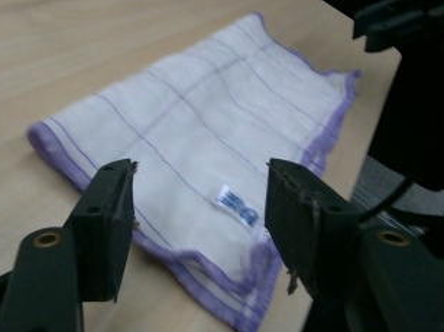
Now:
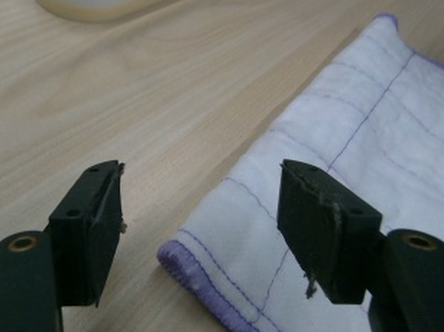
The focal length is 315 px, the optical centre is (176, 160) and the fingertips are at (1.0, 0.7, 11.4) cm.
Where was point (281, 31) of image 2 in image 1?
[172, 16]
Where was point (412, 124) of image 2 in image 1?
[259, 84]
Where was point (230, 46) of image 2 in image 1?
[125, 21]
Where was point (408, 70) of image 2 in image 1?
[265, 50]
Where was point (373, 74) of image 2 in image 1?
[234, 48]
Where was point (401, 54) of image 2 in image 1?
[261, 39]
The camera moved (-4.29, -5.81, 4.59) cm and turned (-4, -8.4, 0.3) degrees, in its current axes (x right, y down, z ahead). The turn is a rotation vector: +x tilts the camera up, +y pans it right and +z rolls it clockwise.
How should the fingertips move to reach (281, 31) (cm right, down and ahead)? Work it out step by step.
In image 1: (172, 16)
Lens distortion: small
With the camera's turn undone = (172, 16) rotated by (4, 8.4, -0.3) degrees = (218, -13)
Shift in x = 218 − 281 = -63 px
Pixels from centre = 218 − 176 = 42 px
Depth = (focal length × move right − pixels from centre × move ahead) / shift = (315 × (-4.29) − 42 × 4.59) / (-63) = (-1351.35 − 192.78) / (-63) = -1544.13 / (-63) = 24.5 cm
Right of the camera = (x − centre x) × depth / focal length = (281 − 176) × 24.5 / 315 = 8.2 cm
Down from the camera = (y − centre y) × depth / focal length = (31 − 160) × 24.5 / 315 = -10.0 cm
From the fingertips = (right, down, depth) − fingertips = (8.2, -10.0, 24.5) − (1.0, 0.7, 11.4) = (7.2, -10.7, 13.1) cm
Between the fingers? no
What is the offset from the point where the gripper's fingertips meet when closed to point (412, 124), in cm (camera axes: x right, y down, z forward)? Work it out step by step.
In image 1: (259, 84)
Lens distortion: small
With the camera's turn undone = (259, 84) rotated by (4, 8.4, -0.3) degrees = (313, 55)
Shift in x = 313 − 412 = -99 px
Pixels from centre = 313 − 176 = 137 px
Depth = (focal length × move right − pixels from centre × move ahead) / shift = (315 × (-4.29) − 137 × 4.59) / (-99) = (-1351.35 − 628.83) / (-99) = -1980.18 / (-99) = 20.0 cm
Right of the camera ≈ 15.2 cm
Down from the camera ≈ -2.3 cm
From the fingertips = (right, down, depth) − fingertips = (15.2, -2.3, 20.0) − (1.0, 0.7, 11.4) = (14.2, -3.0, 8.6) cm
Between the fingers? no
